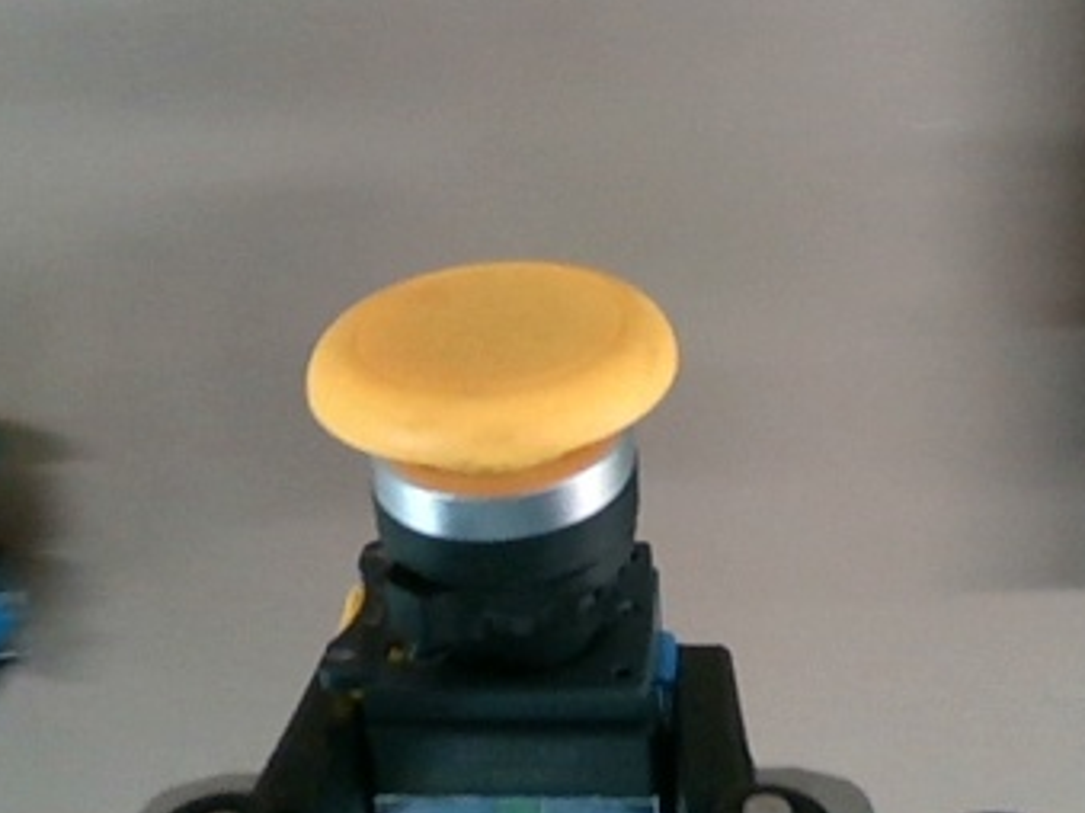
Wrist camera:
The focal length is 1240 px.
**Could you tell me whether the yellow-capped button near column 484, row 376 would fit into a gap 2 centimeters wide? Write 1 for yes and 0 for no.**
0

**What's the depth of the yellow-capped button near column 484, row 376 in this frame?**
Approximately 12.5 centimeters.

